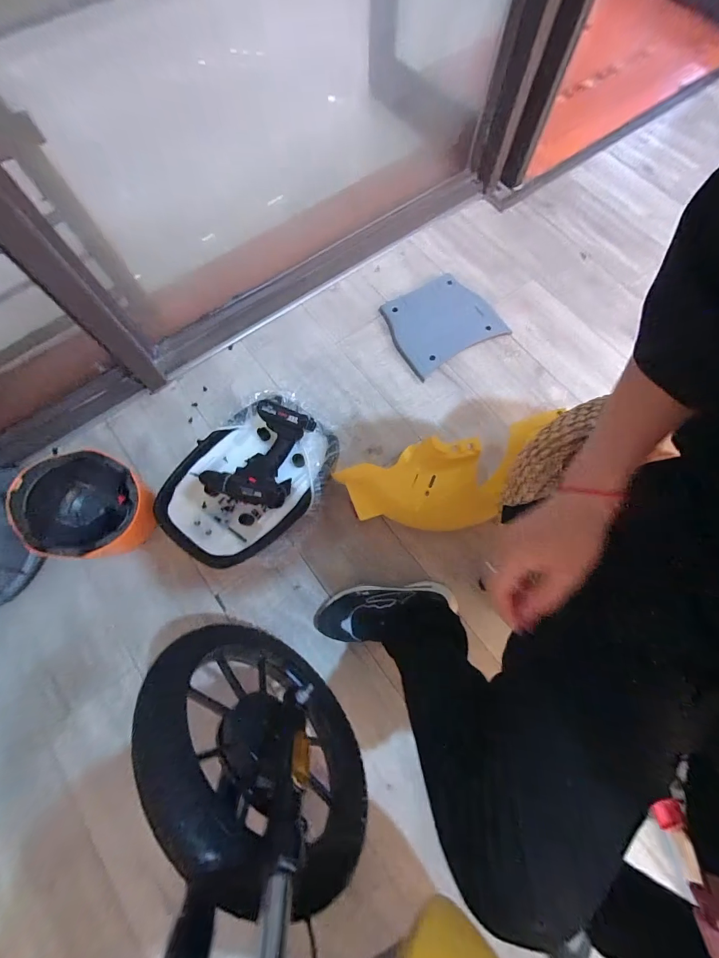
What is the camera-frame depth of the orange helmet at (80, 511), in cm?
76.5
